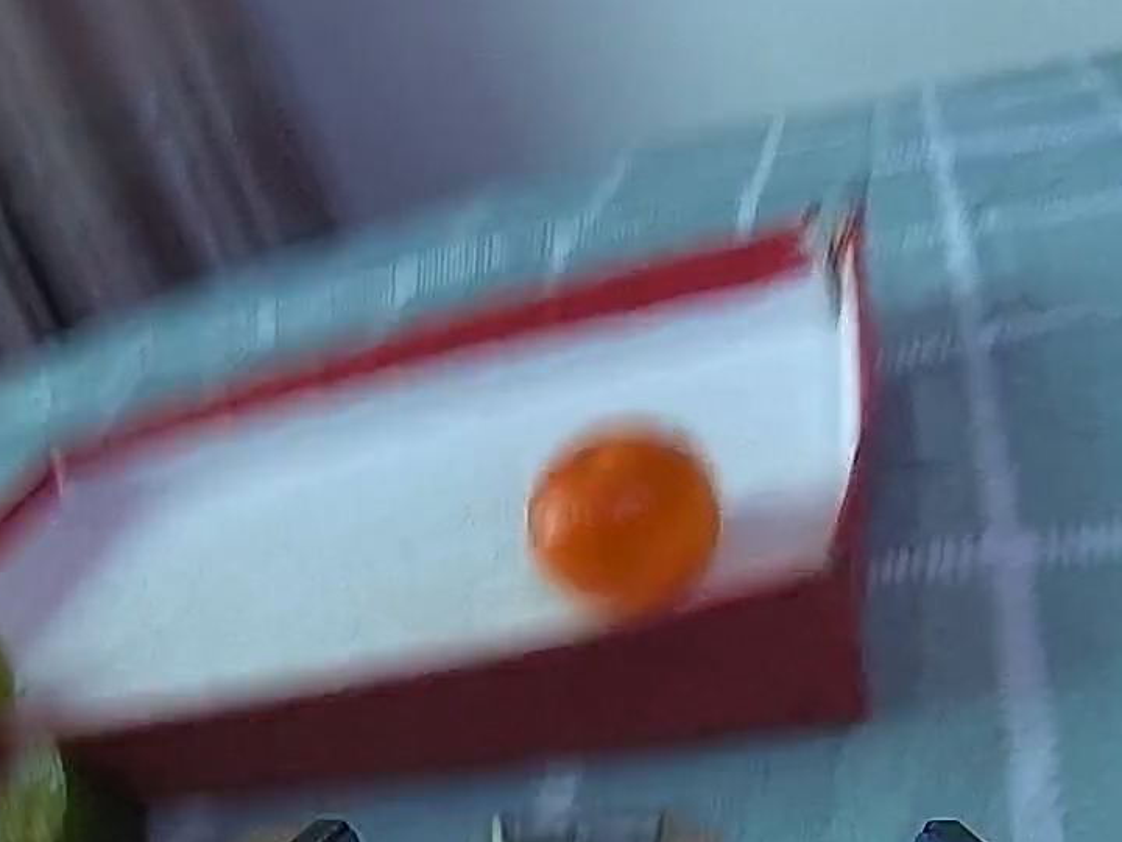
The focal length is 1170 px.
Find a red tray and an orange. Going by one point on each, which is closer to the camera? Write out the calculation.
Red tray: pixel (262, 583), depth ≈ 33.6 cm
Orange: pixel (627, 499), depth ≈ 24.9 cm
Compare the depths: 24.9 < 33.6
Closer: orange
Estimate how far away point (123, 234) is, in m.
1.179
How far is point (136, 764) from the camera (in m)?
0.240
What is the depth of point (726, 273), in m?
0.356
